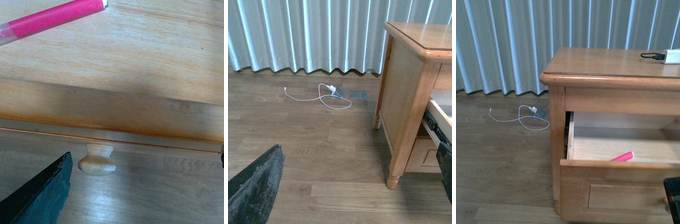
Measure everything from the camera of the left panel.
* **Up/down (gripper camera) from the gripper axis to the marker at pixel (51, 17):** Up
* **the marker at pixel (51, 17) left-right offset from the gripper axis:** 76 millimeters to the left
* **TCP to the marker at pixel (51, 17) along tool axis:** 103 millimeters
